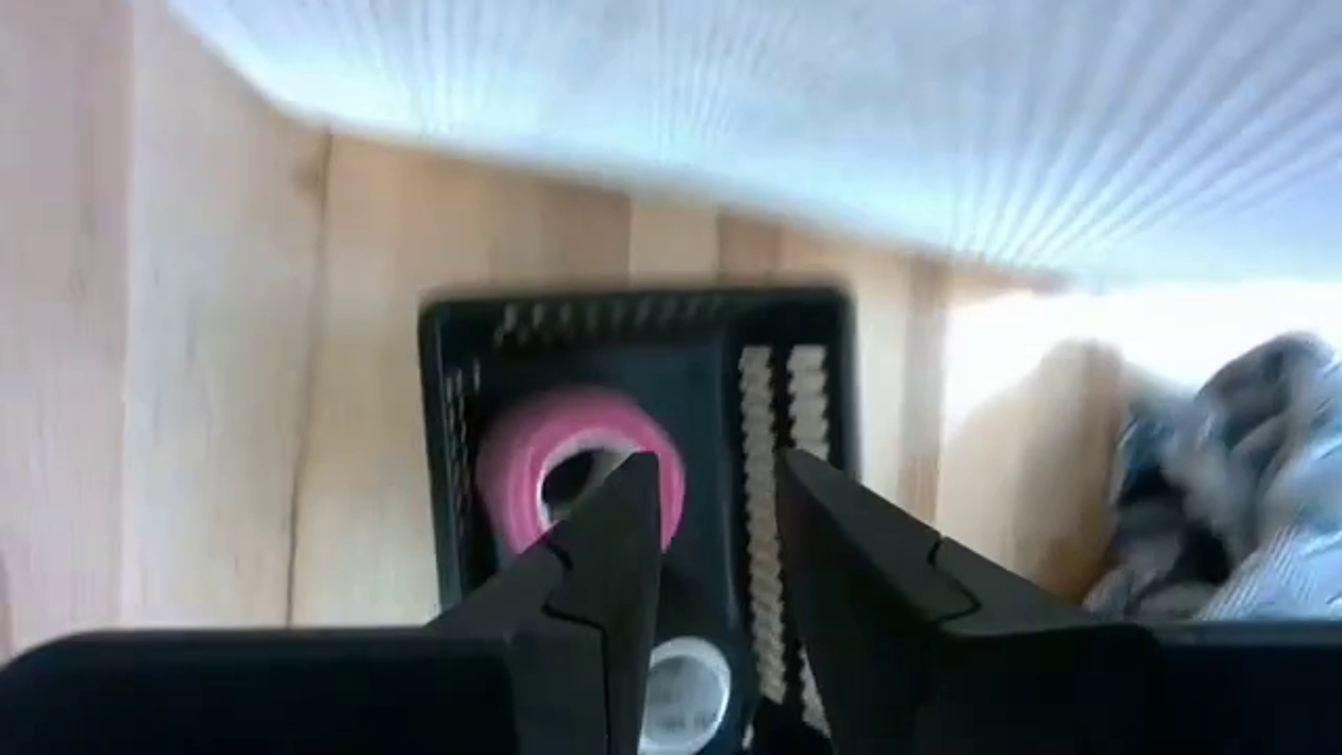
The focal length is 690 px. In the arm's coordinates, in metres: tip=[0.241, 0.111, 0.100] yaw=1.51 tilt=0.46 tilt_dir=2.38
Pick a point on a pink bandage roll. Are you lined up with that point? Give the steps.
Pink bandage roll: pixel (579, 420)
Going straight down, the gripper lands at: (610, 437)
Error right in the image ≈ -0.008 m
Error up in the image ≈ 0.006 m
Image right, in the arm's axes = (cos(yaw), sin(yaw)) = (cos(1.51), sin(1.51)) = (0.061, 0.998)
Image up, in the arm's axes = (-sin(yaw), cos(yaw)) = (-0.998, 0.061)
Move = error right × image right + error up × image up = -0.008 × (0.061, 0.998) + 0.006 × (-0.998, 0.061) = (-0.006, -0.008) m
New position = tip + move = (0.241, 0.111) + (-0.006, -0.008) = (0.235, 0.103) m
Distance to move = √((-0.006)² + (-0.008)²) = 0.010 m
Lined up (within 0.02 m)? 0.010 < 0.02, so yes
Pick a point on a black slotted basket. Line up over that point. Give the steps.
Black slotted basket: pixel (728, 357)
Going straight down, the gripper lands at: (610, 437)
Error right in the image ≈ 0.047 m
Error up in the image ≈ 0.024 m
Image right, in the arm's axes = (cos(yaw), sin(yaw)) = (cos(1.51), sin(1.51)) = (0.061, 0.998)
Image up, in the arm's axes = (-sin(yaw), cos(yaw)) = (-0.998, 0.061)
Move = error right × image right + error up × image up = 0.047 × (0.061, 0.998) + 0.024 × (-0.998, 0.061) = (-0.021, 0.048) m
New position = tip + move = (0.241, 0.111) + (-0.021, 0.048) = (0.220, 0.159) m
Distance to move = √((-0.021)² + 0.048²) = 0.052 m
Already lined up (within 0.02 m)? 0.052 ≥ 0.02, so no
